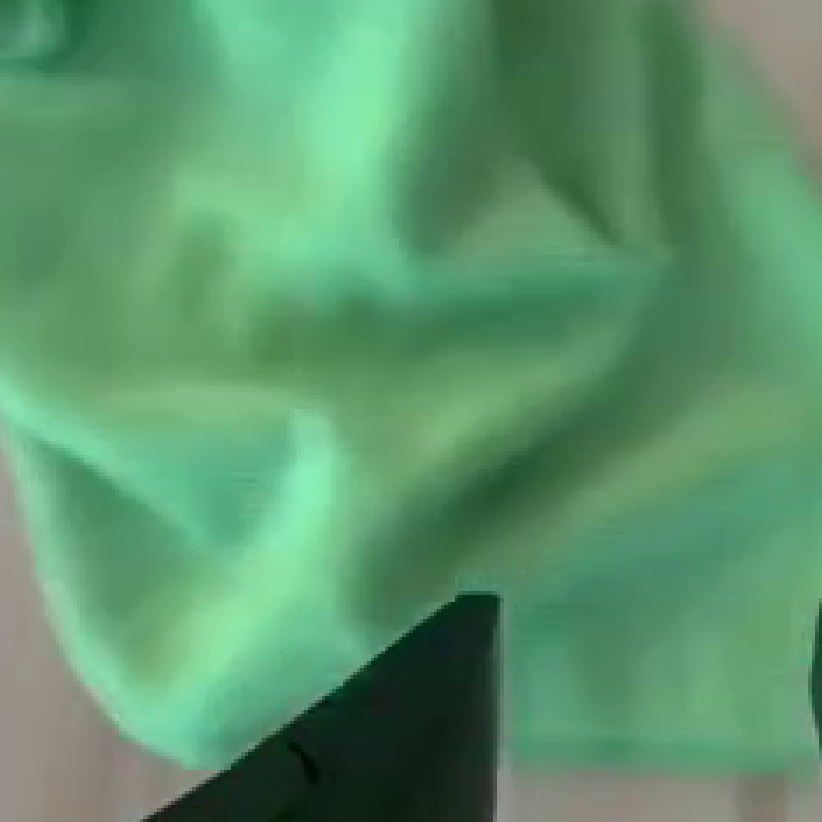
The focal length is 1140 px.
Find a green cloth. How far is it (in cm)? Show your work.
Position in the image: (299, 169)
Edges: (29, 530), (742, 74)
Apparent size = √((742 - 29)² + (530 - 74)²) = 846 px
True size ≈ 18.7 cm
Depth = focal length · true size / apparent size = 1140 · 18.7 / 846 = 25.2 cm
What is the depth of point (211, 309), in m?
0.24
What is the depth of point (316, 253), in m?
0.23
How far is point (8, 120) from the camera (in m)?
0.24
